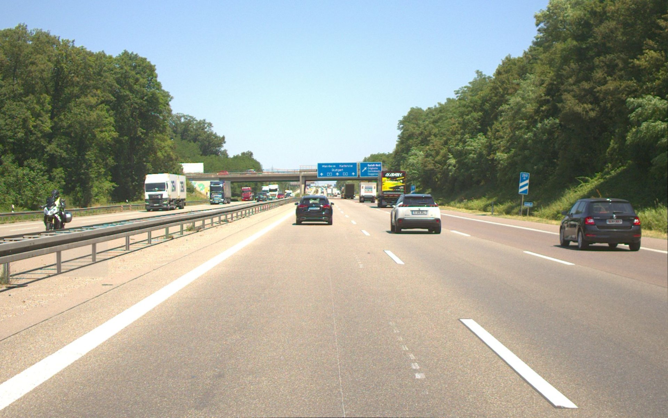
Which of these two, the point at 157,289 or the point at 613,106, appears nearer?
the point at 157,289

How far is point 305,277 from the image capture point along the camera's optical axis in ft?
70.3

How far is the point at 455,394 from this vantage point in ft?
30.0

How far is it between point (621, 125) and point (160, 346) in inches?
2785

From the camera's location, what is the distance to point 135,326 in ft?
44.2

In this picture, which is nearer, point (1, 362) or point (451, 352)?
point (1, 362)

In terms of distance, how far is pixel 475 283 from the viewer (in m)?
20.2

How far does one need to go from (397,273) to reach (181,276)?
4115 millimetres

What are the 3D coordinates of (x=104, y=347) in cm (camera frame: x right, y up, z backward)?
(-224, -140, -1176)

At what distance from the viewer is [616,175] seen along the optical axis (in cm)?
7644

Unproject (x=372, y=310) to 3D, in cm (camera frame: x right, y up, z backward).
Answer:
(53, -136, -1555)

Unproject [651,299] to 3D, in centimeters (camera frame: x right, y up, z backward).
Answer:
(473, -139, -1762)

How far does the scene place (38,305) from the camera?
15791 millimetres

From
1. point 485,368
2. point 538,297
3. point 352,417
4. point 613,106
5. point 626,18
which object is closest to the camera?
point 352,417

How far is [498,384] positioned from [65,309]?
7.34 meters

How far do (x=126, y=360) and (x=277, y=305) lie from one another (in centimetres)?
542

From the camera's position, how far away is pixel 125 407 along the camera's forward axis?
8467 millimetres

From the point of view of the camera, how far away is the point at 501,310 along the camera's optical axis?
15.7m

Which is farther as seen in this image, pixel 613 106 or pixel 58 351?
pixel 613 106

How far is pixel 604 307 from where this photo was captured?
16.3m

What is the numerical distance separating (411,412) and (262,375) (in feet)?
6.60

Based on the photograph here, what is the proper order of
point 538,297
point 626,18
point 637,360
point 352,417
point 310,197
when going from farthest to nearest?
1. point 626,18
2. point 310,197
3. point 538,297
4. point 637,360
5. point 352,417

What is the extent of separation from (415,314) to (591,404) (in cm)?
651
